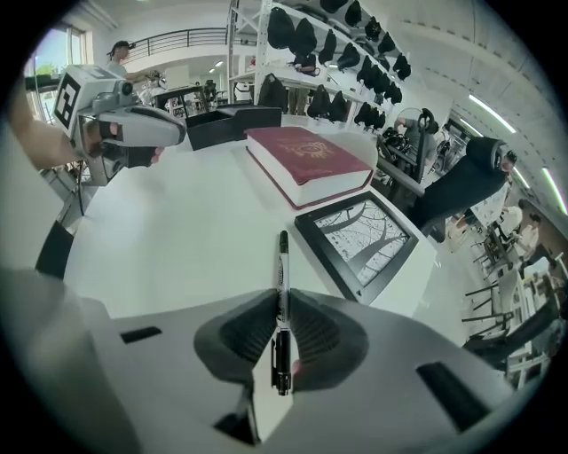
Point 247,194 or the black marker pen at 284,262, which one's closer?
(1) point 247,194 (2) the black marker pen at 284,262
(2) the black marker pen at 284,262
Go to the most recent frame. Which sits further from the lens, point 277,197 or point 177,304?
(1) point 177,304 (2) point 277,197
(2) point 277,197
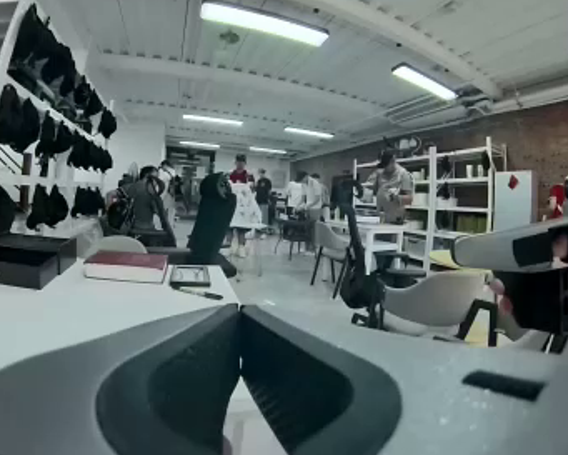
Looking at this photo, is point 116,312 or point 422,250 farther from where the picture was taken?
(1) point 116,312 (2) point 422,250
(2) point 422,250
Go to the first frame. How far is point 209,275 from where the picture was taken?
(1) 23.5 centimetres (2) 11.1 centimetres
(2) 11.1 centimetres
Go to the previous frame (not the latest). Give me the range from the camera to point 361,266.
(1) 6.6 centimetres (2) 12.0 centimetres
(2) 12.0 centimetres
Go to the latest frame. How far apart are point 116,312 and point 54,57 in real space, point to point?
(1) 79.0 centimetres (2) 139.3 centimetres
(2) 139.3 centimetres
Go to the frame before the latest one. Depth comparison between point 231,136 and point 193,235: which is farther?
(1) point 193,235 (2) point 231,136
(2) point 231,136
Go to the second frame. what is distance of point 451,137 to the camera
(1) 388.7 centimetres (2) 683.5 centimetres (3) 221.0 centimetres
(1) 388.7 centimetres
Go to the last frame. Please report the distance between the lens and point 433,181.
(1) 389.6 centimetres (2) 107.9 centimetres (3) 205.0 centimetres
(1) 389.6 centimetres
